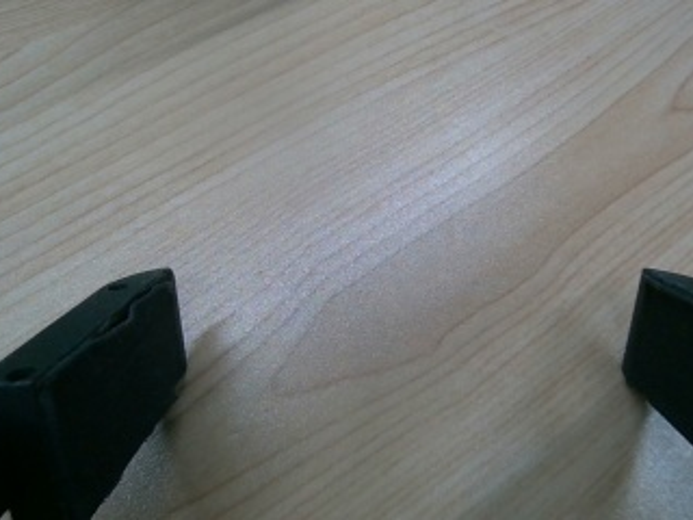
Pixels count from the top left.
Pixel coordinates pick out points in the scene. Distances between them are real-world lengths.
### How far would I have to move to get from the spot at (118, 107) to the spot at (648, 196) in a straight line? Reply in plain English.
The distance is about 142 mm.

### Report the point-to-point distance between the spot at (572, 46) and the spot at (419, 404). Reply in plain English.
Somewhere around 116 mm.

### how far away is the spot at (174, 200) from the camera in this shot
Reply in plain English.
About 117 mm from the camera.

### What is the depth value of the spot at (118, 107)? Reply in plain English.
About 131 mm from the camera.

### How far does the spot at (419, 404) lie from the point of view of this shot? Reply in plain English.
Estimated at 94 mm.

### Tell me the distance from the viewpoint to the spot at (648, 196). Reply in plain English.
Estimated at 115 mm.

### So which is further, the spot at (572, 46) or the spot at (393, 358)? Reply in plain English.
The more distant is the spot at (572, 46).

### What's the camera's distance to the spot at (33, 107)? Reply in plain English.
131 mm or so.

